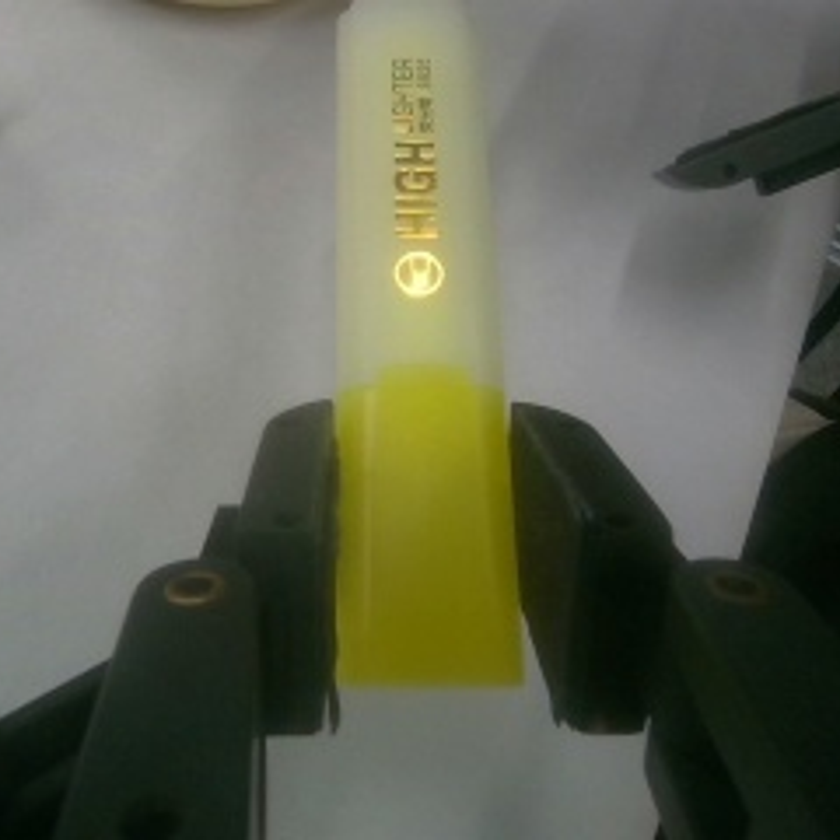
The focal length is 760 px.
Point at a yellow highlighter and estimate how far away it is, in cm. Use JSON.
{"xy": [425, 596], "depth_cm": 8.0}
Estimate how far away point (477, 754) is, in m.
0.13
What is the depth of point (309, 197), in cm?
17.6
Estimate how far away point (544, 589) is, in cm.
8.1
